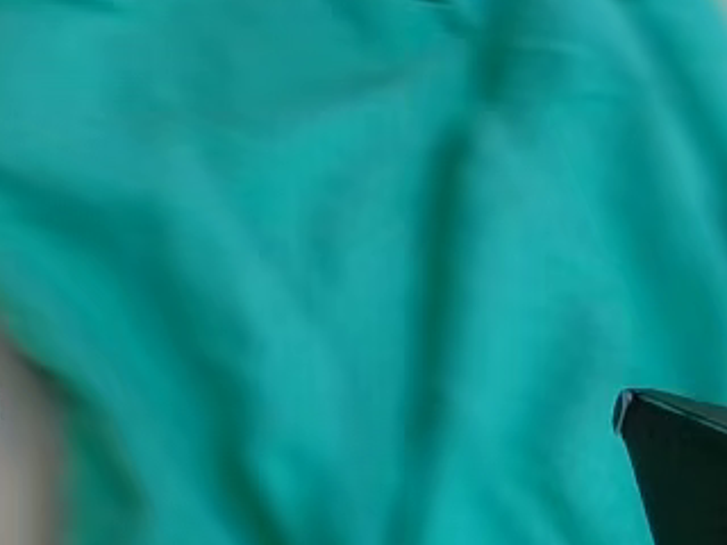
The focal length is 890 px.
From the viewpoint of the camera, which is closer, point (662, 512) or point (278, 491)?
point (662, 512)

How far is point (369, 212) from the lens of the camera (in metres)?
0.237

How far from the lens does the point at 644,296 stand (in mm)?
253

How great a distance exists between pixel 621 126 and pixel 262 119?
0.116 metres

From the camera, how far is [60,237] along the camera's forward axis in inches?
8.02

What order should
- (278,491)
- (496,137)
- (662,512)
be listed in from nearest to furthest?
(662,512) → (278,491) → (496,137)

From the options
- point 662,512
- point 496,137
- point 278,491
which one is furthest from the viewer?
point 496,137

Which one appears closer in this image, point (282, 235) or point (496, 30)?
point (282, 235)

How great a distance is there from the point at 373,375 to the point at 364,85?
10.6cm

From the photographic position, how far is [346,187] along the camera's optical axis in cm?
23.9

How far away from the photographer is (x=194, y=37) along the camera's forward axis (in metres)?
0.272

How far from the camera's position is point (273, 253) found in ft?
0.684

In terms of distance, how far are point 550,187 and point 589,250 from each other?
0.071ft

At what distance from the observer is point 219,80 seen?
0.856 ft

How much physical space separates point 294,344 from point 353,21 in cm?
15.3

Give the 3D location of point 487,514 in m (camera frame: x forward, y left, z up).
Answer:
(0.182, -0.025, -0.049)

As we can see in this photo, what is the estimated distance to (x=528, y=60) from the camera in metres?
0.299

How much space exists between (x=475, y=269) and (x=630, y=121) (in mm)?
99

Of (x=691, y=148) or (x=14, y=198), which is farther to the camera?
(x=691, y=148)

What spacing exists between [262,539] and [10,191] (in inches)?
3.94

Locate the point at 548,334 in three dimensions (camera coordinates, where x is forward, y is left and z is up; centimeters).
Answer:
(22.0, -4.4, -1.5)

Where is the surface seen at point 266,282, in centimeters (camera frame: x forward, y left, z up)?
(19.7, 2.2, -0.2)

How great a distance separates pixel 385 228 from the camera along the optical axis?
23.5 centimetres
